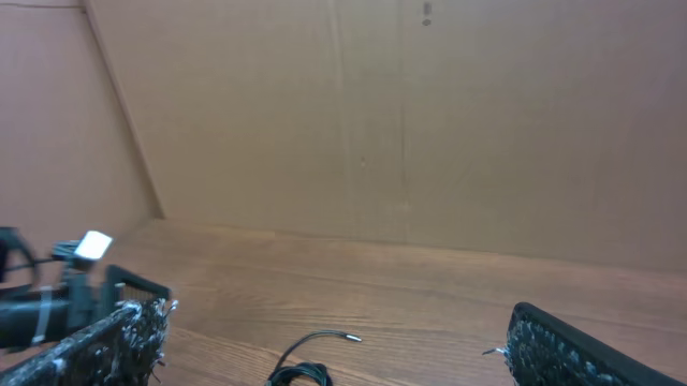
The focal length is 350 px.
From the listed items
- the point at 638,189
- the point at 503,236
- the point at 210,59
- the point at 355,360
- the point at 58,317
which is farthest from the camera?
the point at 210,59

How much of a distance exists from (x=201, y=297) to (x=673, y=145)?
0.999 metres

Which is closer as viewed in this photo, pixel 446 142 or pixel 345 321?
pixel 345 321

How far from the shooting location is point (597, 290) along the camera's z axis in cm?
68.4

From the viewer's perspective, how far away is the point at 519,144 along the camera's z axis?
70.4 cm

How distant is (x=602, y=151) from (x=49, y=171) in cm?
128.9

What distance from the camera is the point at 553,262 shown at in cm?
77.1

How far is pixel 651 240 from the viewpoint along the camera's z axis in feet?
2.291

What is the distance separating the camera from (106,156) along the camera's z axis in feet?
3.450

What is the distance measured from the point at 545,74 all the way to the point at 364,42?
350 millimetres

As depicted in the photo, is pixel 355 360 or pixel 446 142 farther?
pixel 446 142

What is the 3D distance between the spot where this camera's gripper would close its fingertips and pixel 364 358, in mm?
583

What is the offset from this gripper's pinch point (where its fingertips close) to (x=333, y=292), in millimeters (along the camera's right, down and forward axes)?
(-16, 190, 679)

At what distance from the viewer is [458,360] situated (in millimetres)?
587

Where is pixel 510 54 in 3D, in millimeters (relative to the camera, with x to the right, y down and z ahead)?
(314, -253, 639)

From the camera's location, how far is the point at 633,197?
26.56 inches

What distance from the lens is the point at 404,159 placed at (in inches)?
31.57

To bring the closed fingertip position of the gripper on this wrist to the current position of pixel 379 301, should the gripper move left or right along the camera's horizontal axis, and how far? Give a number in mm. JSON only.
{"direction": "right", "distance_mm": 82}

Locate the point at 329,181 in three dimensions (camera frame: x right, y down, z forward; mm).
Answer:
(-29, -24, 899)

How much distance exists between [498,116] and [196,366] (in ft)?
2.475

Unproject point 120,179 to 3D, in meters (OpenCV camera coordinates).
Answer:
(-0.695, -0.036, 1.096)

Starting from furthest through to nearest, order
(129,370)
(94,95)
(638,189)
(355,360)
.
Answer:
(94,95) → (638,189) → (355,360) → (129,370)

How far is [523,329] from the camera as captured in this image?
8.8 centimetres

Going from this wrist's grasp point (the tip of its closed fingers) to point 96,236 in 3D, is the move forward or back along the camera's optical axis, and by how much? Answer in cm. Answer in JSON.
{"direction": "forward", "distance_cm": 35.3}

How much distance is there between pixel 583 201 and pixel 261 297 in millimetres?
718

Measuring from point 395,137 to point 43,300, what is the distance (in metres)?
0.653

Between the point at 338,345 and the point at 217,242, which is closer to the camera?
the point at 338,345
